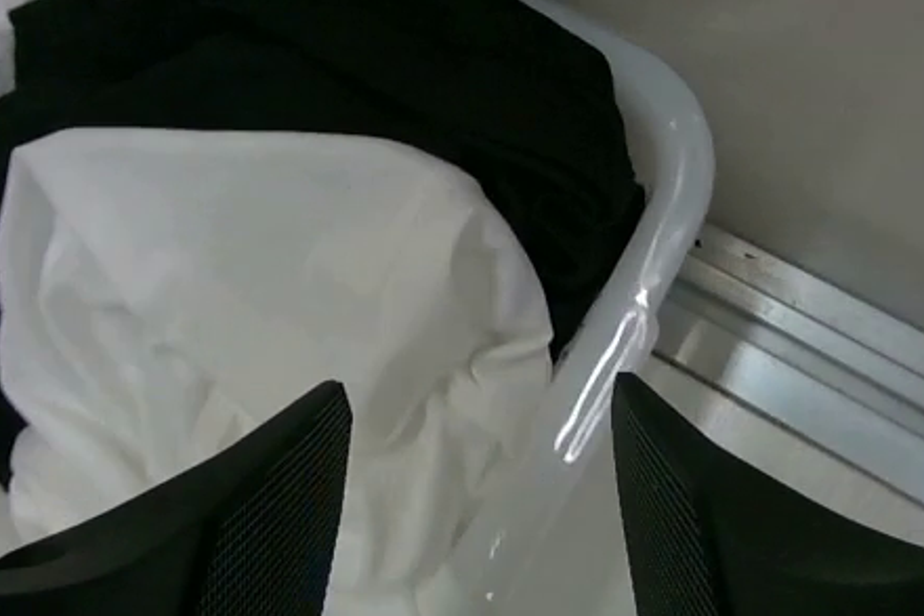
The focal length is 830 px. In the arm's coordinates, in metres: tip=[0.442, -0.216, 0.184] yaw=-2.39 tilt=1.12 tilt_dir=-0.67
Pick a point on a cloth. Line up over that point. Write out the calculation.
Cloth: at (429, 59)
Spot straight below the gripper: (563, 420)
Error right in the picture ~ -0.025 m
Error up in the picture ~ 0.089 m
Picture right, in the arm's axes = (cos(yaw), sin(yaw)) = (cos(-2.39), sin(-2.39)) = (-0.731, -0.683)
Picture up, in the arm's axes = (-sin(yaw), cos(yaw)) = (0.683, -0.731)
Move = error right * picture right + error up * picture up = -0.025 * (-0.731, -0.683) + 0.089 * (0.683, -0.731) = (0.079, -0.048) m
New position = tip + move = (0.442, -0.216) + (0.079, -0.048) = (0.521, -0.264) m
Length of the move = sqrt(0.079**2 + (-0.048)**2) = 0.092 m
Lined up to begin with (within 0.02 m)? 0.092 >= 0.02, so no
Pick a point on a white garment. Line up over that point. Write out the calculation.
White garment: at (192, 276)
Spot straight below the gripper: (563, 420)
Error right in the picture ~ -0.087 m
Error up in the picture ~ 0.036 m
Picture right, in the arm's axes = (cos(yaw), sin(yaw)) = (cos(-2.39), sin(-2.39)) = (-0.731, -0.683)
Picture up, in the arm's axes = (-sin(yaw), cos(yaw)) = (0.683, -0.731)
Move = error right * picture right + error up * picture up = -0.087 * (-0.731, -0.683) + 0.036 * (0.683, -0.731) = (0.088, 0.033) m
New position = tip + move = (0.442, -0.216) + (0.088, 0.033) = (0.530, -0.183) m
Length of the move = sqrt(0.088**2 + 0.033**2) = 0.094 m
Lined up to begin with (within 0.02 m)? 0.094 >= 0.02, so no
